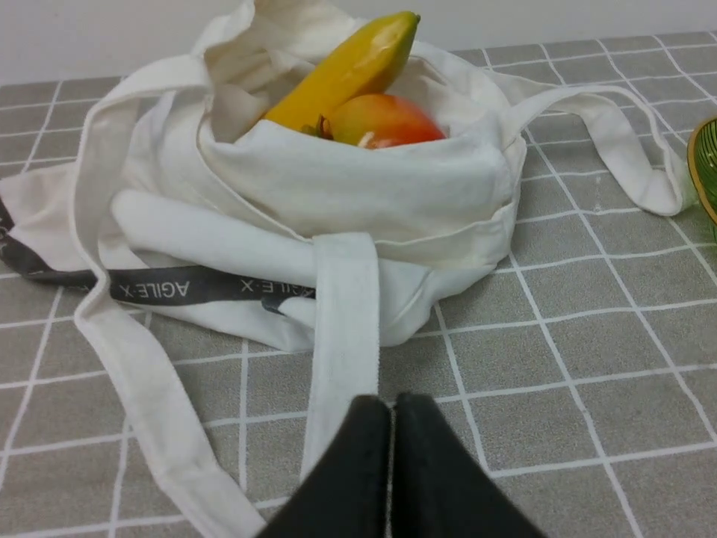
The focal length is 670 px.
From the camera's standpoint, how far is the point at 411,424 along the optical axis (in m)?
0.101

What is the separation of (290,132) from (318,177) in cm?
2.3

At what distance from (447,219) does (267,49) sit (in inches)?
6.39

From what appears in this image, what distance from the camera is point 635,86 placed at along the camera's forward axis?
50.4cm

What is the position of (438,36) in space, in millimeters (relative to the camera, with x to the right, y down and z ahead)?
(65, -191, 555)

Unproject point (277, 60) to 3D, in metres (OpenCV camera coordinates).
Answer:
(-0.048, -0.124, 0.405)

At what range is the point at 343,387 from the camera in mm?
260

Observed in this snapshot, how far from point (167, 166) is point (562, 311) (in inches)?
7.90

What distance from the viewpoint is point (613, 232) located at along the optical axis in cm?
37.5

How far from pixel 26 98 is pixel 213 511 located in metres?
0.390

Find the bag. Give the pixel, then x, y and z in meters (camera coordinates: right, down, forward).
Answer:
(345, 186), at (-0.006, -0.037, 0.302)

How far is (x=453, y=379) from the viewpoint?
302 mm

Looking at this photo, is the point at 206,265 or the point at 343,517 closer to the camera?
the point at 343,517

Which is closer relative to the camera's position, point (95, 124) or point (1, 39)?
point (95, 124)

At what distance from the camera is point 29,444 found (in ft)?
0.927

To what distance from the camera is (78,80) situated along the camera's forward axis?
535mm

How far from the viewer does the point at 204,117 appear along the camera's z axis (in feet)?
1.017

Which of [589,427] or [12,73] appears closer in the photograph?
[589,427]
